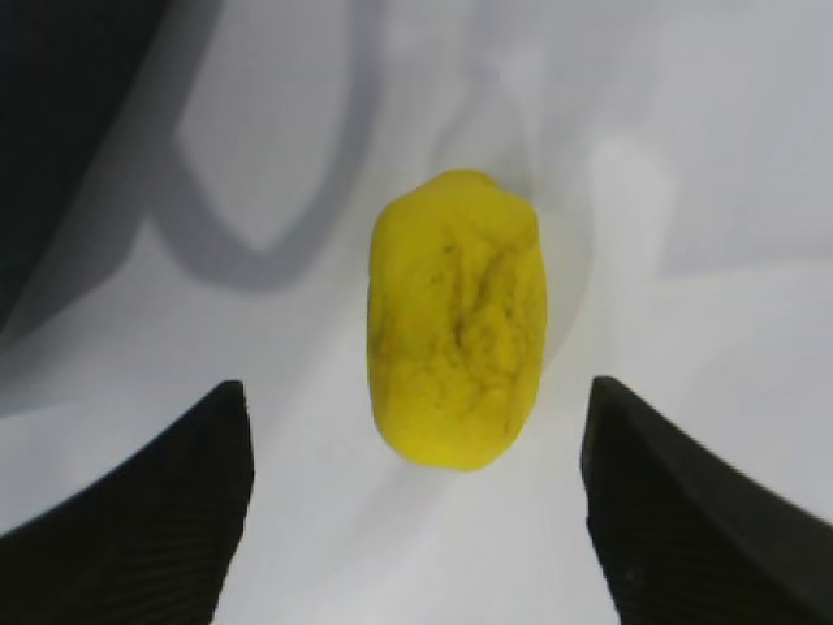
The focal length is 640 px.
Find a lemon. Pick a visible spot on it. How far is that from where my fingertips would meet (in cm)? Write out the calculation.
Where the fingertips would meet: pixel (413, 422), depth ≈ 12.1 cm
Lemon: pixel (456, 319), depth ≈ 13.6 cm
Forward = object depth - fingertip depth = 13.6 - 12.1 = 1.5 cm
Right of the fingertips ≈ 0.9 cm
Down from the fingertips ≈ -1.9 cm
Straight-line distance = √(forward² + right² + down²) = √(1.5² + 0.9² + (-1.9)²) = 2.6 cm
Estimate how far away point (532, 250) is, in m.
0.144
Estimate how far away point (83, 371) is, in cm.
21.4
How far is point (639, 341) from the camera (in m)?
0.169
